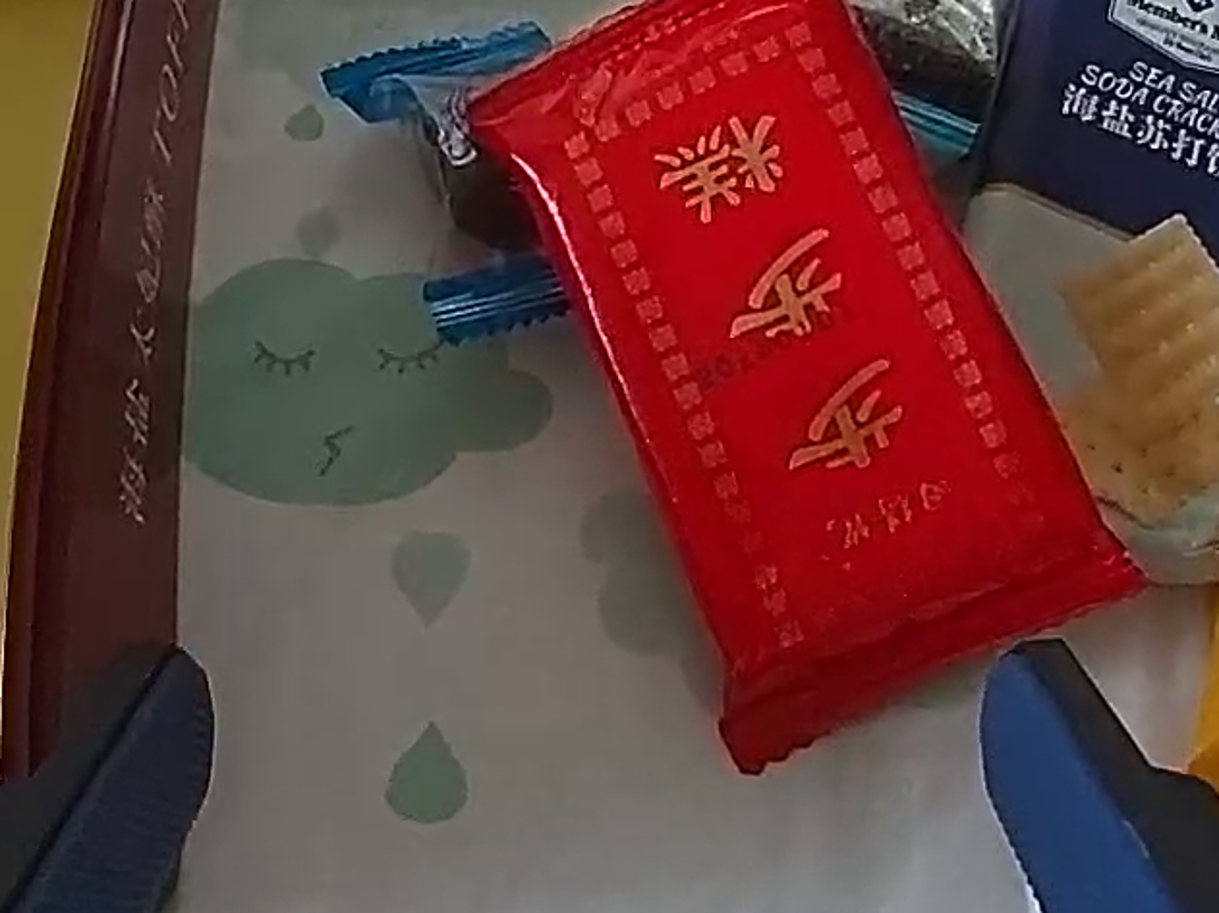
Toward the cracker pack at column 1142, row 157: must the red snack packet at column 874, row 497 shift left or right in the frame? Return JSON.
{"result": "right"}
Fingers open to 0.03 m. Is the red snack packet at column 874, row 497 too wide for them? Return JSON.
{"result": true}
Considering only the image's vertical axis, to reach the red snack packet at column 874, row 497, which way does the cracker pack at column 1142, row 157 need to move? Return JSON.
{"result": "down"}
